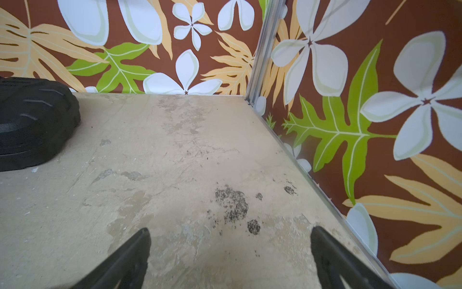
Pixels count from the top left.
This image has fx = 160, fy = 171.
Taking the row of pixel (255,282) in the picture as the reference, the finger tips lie above it.
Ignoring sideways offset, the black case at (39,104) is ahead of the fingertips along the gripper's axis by 15.8 centimetres.
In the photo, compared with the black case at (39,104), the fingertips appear lower.
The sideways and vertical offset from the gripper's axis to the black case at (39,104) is 26.6 centimetres to the left and 3.3 centimetres up.
